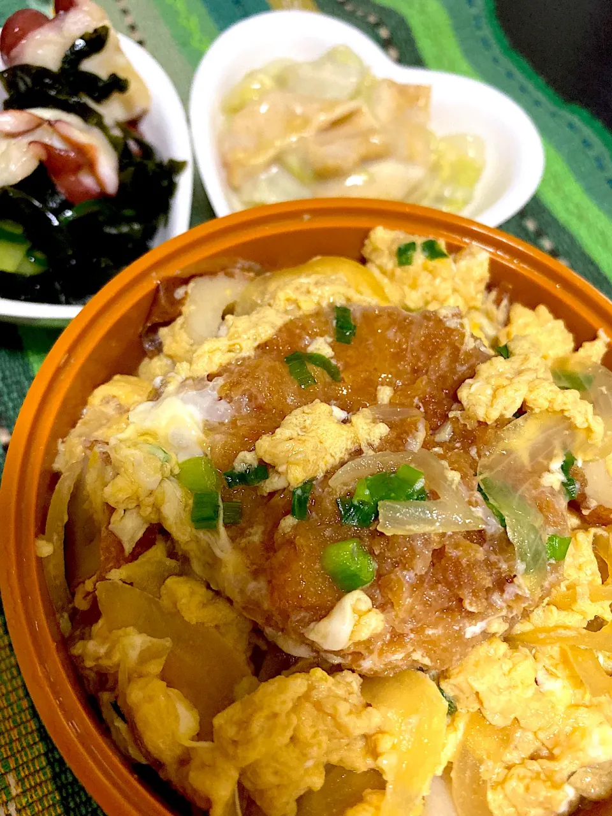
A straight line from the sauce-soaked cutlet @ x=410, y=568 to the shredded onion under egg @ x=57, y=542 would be 0.080 m long.
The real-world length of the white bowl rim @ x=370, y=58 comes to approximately 0.117 m.
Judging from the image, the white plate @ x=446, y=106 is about 0.120 m long.
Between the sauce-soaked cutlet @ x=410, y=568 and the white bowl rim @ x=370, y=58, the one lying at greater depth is the white bowl rim.
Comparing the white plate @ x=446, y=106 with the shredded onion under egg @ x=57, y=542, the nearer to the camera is the shredded onion under egg.
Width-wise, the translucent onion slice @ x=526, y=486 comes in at 0.018 m.
